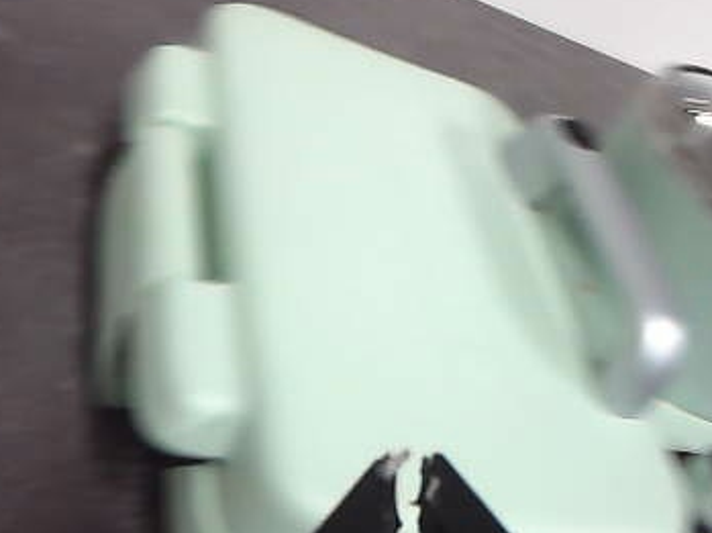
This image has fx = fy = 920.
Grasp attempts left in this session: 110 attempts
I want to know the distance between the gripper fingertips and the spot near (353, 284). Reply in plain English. Distance is 18.6 centimetres.
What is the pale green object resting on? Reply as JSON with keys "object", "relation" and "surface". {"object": "pale green object", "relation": "on", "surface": "dark brownish-grey surface"}
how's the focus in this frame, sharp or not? It's not sharp; the whole scene looks blurry.
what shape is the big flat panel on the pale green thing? It's roughly rectangular with rounded corners.
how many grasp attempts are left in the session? 110 attempts
